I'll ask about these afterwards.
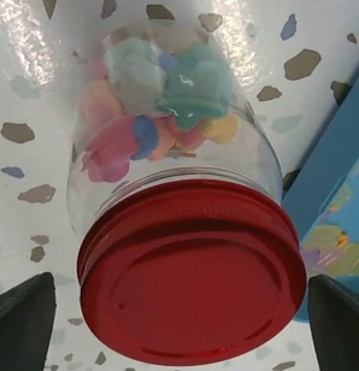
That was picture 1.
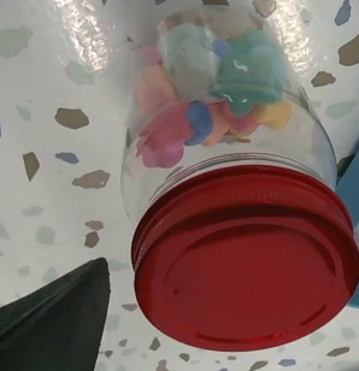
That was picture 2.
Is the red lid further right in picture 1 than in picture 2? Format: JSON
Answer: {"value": "no"}
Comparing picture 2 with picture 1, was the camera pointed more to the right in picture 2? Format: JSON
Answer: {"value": "no"}
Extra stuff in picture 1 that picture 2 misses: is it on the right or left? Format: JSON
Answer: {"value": "right"}
